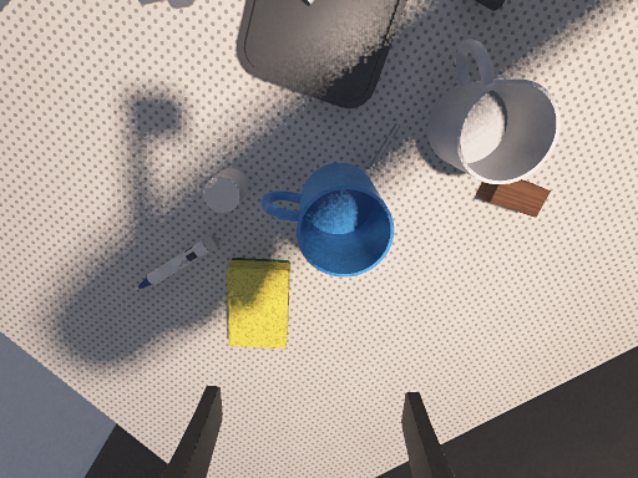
Q: Taking depth into account, what's the distance between the block seen at <515, 196> and the sponge seen at <258, 303>?
(A) 11.5 inches
(B) 19.6 inches
A: (A) 11.5 inches
Q: Determine whether the tray seen at <319, 45> or the marker seen at <180, 262> is closer to the camera.
(A) the tray
(B) the marker
A: (A) the tray
Q: For the sponge seen at <258, 303> and the cylinder seen at <226, 191>, how much farther from the camera is the first?
(A) 2.5 inches
(B) 1.7 inches
A: (A) 2.5 inches
Q: camera to the block seen at <515, 196> distance pls
(A) 22.9 inches
(B) 9.5 inches
(C) 35.7 inches
(D) 14.8 inches
A: (D) 14.8 inches
Q: Estimate depth: point <496, 122>.
(A) 14.9 inches
(B) 31.8 inches
A: (A) 14.9 inches
